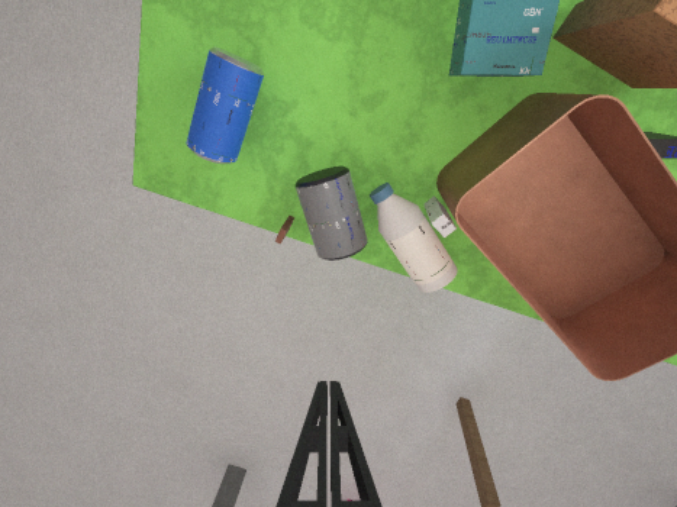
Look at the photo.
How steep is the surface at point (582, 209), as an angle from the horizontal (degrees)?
approximately 0°
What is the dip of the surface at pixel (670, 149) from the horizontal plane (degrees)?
approximately 1°
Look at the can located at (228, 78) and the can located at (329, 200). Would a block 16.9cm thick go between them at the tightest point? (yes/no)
no
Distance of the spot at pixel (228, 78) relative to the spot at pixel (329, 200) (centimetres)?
approximately 17.9cm
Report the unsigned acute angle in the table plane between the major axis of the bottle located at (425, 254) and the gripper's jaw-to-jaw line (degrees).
approximately 54°
